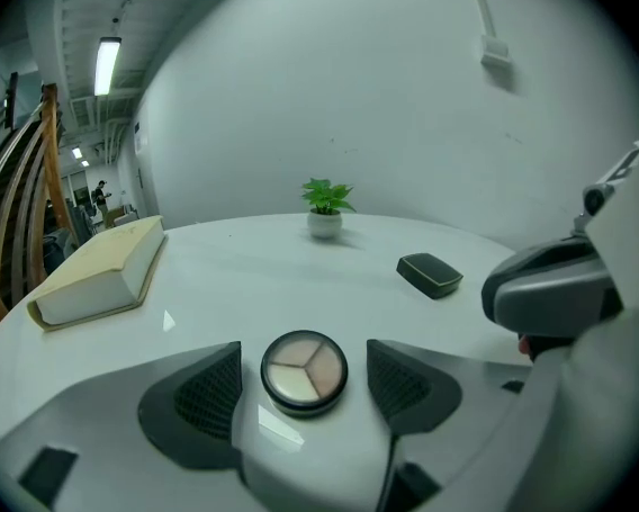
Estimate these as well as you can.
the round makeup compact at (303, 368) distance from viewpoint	3.1 in.
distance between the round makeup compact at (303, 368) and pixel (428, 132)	25.8 in.
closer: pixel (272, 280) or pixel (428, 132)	Pixel (272, 280).
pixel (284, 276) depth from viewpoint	7.8 in.
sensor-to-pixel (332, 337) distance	5.1 in.
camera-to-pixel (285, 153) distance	26.3 in.
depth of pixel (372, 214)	24.1 in.
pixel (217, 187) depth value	38.6 in.
